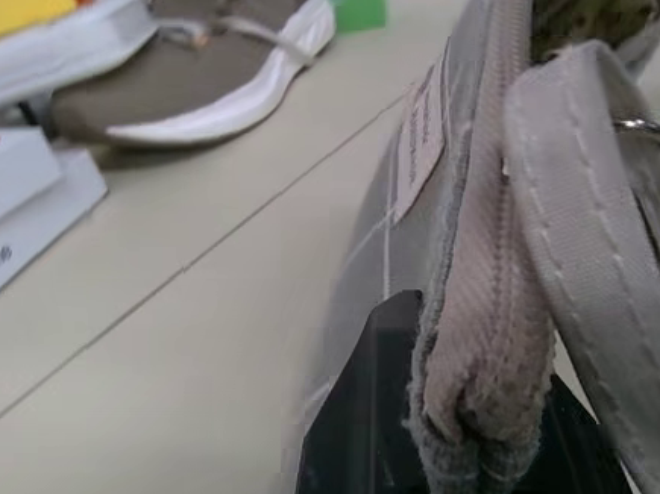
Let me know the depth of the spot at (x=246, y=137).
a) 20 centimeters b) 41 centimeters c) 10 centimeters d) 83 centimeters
b)
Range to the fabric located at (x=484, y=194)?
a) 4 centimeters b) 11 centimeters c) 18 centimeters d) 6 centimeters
d)
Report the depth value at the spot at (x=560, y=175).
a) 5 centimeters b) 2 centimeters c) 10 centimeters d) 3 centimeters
a)
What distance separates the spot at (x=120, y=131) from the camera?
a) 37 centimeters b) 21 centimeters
a)
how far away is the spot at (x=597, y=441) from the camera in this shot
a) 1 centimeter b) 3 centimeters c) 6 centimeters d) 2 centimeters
c)
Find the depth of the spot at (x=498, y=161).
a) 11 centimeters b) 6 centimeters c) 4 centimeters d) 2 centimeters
b)
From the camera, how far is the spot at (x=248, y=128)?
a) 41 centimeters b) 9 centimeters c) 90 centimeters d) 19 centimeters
a)
